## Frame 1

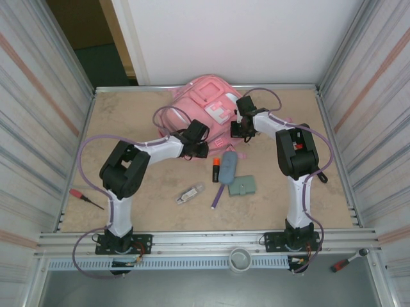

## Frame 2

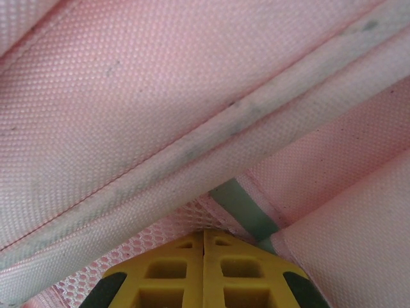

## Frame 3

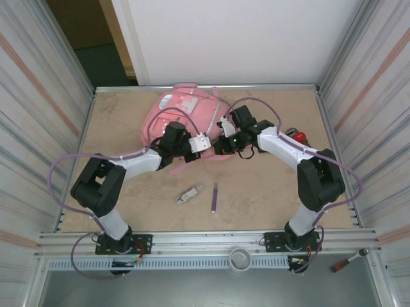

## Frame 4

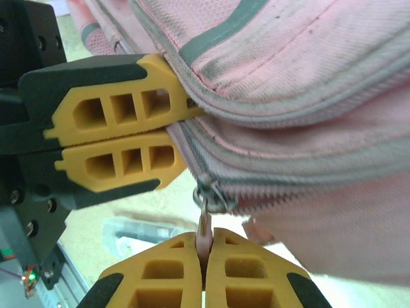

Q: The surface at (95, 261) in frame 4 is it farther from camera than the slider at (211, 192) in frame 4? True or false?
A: True
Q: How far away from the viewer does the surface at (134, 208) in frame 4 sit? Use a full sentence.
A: The surface at (134, 208) in frame 4 sits 0.292 m from the camera.
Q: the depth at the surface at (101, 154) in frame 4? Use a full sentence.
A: The surface at (101, 154) in frame 4 appears at a camera distance of 0.092 m.
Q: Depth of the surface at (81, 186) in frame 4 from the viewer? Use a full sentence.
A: The scene depth at the surface at (81, 186) in frame 4 is 0.095 m.
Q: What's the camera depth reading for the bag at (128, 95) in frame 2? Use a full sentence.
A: The depth of the bag at (128, 95) in frame 2 is 0.061 m.
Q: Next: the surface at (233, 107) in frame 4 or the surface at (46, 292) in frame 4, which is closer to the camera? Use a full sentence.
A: Of the surface at (233, 107) in frame 4 and the surface at (46, 292) in frame 4, the lower depth value goes to the surface at (233, 107) in frame 4.
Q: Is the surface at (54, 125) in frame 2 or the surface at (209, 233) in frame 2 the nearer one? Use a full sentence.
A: Of the surface at (54, 125) in frame 2 and the surface at (209, 233) in frame 2, the lower depth value goes to the surface at (54, 125) in frame 2.
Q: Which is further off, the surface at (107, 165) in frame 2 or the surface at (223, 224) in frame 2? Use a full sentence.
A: Of the surface at (107, 165) in frame 2 and the surface at (223, 224) in frame 2, the more distant from the viewpoint is the surface at (223, 224) in frame 2.
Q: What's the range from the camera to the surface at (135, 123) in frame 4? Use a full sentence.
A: Seen from the camera, the surface at (135, 123) in frame 4 lies at a depth of 0.091 m.
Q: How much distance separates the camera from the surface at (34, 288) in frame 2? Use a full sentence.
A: The camera is separated from the surface at (34, 288) in frame 2 by 0.075 m.
